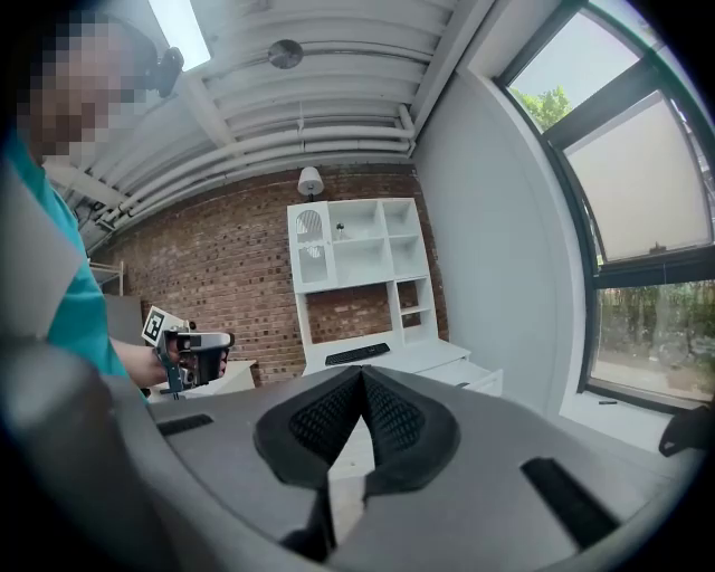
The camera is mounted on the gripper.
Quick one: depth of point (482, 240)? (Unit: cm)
Its depth is about 103.0cm.
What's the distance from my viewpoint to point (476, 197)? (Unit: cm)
About 98.5cm.
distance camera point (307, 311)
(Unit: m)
Looks like 1.431m.
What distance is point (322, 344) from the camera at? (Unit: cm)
Looks like 138.9cm.
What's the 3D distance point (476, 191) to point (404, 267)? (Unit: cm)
Estimated: 83.2cm.
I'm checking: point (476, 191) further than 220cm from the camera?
no
